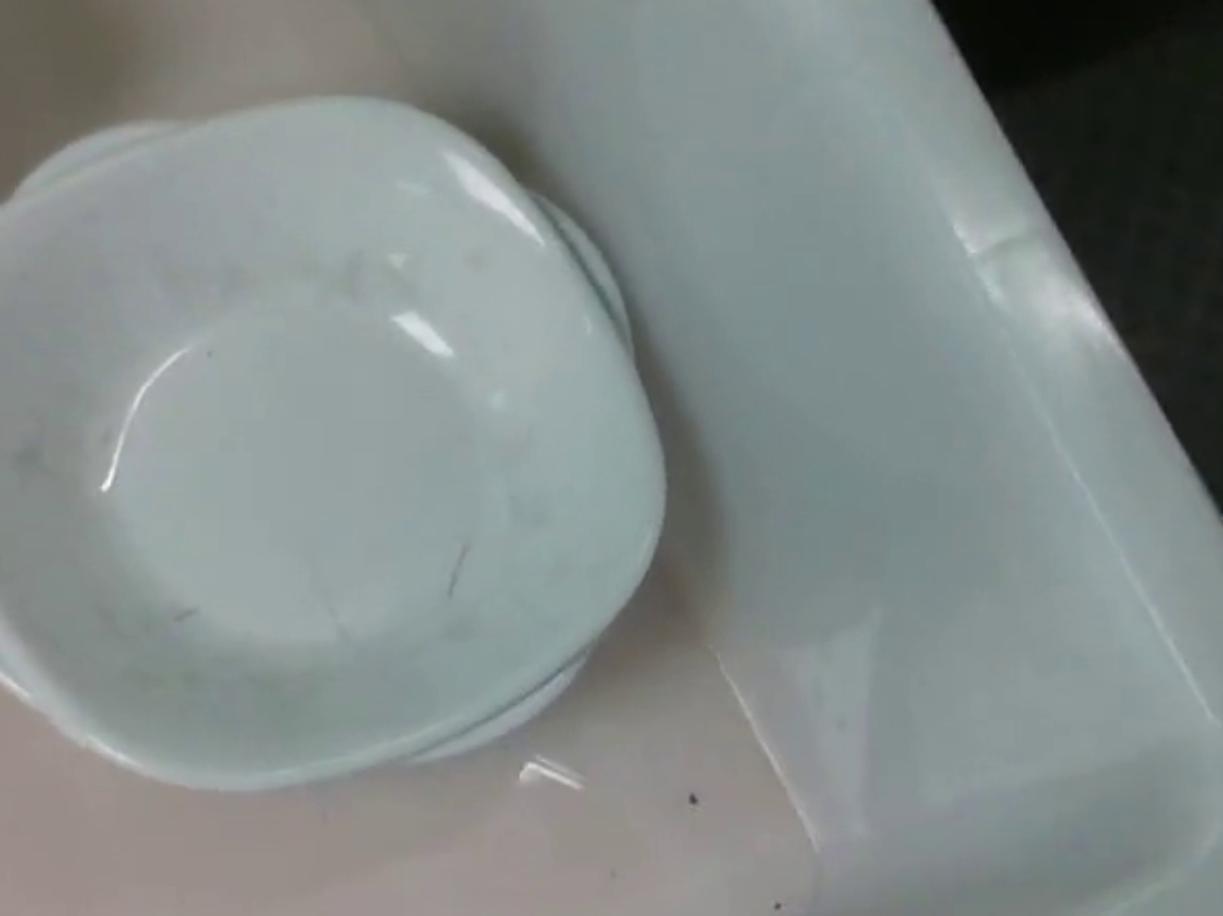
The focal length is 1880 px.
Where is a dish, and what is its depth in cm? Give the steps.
Pixel: (276, 447)
Opposite edges: (218, 120), (349, 773)
Size in the image = √((349 - 218)² + (773 - 120)²) = 666 px
Physical size ≈ 12.9 cm
Depth = focal length · physical size / size in the image = 1880 · 12.9 / 666 = 36.4 cm
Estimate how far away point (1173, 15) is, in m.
0.493
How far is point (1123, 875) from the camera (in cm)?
26.9
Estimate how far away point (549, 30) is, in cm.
36.8
